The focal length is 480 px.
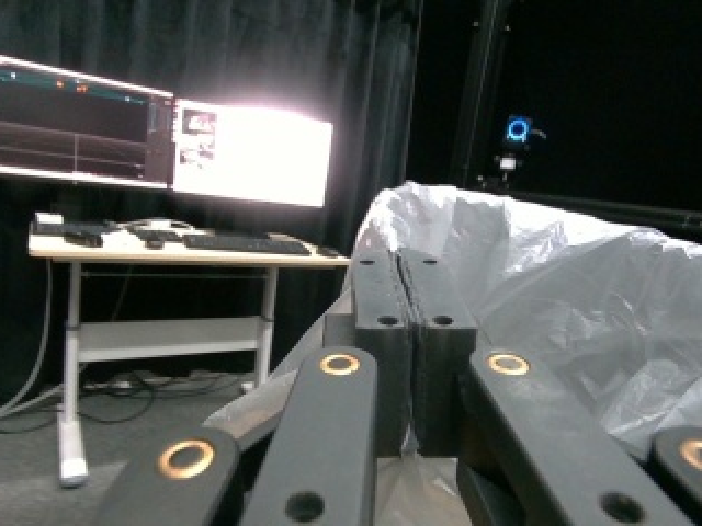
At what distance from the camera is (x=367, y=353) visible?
0.075 metres

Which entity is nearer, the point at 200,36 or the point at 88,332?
the point at 88,332

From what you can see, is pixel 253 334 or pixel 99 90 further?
pixel 253 334

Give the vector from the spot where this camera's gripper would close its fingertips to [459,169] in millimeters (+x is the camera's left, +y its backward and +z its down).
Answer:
(-336, -1402, -304)

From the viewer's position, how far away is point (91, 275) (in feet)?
5.444

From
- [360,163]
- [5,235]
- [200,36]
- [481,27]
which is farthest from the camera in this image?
[360,163]

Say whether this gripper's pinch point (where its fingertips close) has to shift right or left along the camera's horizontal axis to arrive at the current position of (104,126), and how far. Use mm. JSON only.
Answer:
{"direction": "left", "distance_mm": 828}

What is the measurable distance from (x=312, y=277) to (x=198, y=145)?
87.7 centimetres

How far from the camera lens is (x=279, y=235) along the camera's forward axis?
2053mm

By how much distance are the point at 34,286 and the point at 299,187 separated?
1036 millimetres

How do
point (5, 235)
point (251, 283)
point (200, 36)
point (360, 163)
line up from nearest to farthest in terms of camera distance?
point (5, 235), point (200, 36), point (251, 283), point (360, 163)

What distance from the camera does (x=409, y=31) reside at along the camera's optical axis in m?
2.407

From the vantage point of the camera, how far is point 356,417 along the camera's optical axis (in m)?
0.061

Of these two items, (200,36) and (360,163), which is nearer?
(200,36)

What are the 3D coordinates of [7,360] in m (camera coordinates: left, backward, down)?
(1.256, -1.718, 0.357)

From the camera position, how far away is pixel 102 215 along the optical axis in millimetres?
1799

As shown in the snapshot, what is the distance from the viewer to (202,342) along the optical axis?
1.889m

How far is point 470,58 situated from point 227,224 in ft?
3.855

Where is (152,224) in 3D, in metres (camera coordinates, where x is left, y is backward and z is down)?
(0.720, -1.720, -0.139)

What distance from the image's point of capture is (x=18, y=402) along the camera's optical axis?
1727mm

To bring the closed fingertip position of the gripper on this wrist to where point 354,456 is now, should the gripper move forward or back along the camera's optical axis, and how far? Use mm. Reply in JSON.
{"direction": "back", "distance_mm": 59}

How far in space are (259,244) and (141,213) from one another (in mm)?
555

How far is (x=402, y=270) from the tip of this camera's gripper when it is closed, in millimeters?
7

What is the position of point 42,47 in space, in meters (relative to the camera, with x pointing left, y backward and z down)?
(1.052, -1.606, -0.738)

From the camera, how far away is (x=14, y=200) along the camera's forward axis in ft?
5.363

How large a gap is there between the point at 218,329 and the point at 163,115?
845 millimetres
